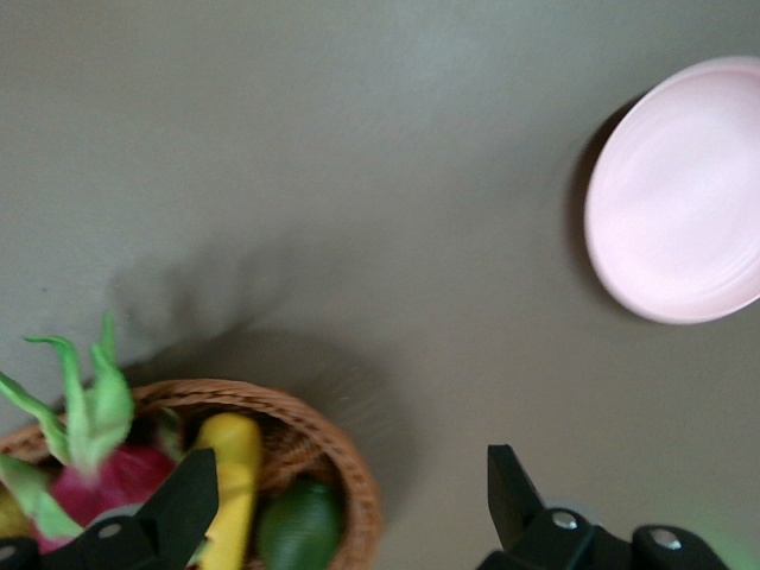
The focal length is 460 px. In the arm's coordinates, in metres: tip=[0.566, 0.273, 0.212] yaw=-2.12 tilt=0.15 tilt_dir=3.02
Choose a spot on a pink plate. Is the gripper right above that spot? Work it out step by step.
Pink plate: at (673, 189)
Where the gripper would land: (350, 297)
Gap right in the picture ≈ 0.256 m
Gap up in the picture ≈ 0.083 m
Picture right, in the arm's axes = (cos(yaw), sin(yaw)) = (cos(-2.12), sin(-2.12)) = (-0.522, -0.853)
Picture up, in the arm's axes = (-sin(yaw), cos(yaw)) = (0.853, -0.522)
Move = gap right * picture right + gap up * picture up = 0.256 * (-0.522, -0.853) + 0.083 * (0.853, -0.522) = (-0.063, -0.262) m
Target = tip + move = (0.566, 0.273) + (-0.063, -0.262) = (0.503, 0.011) m
Distance to move = sqrt((-0.063)^2 + (-0.262)^2) = 0.269 m
Lined up (within 0.02 m)? 0.269 >= 0.02, so no
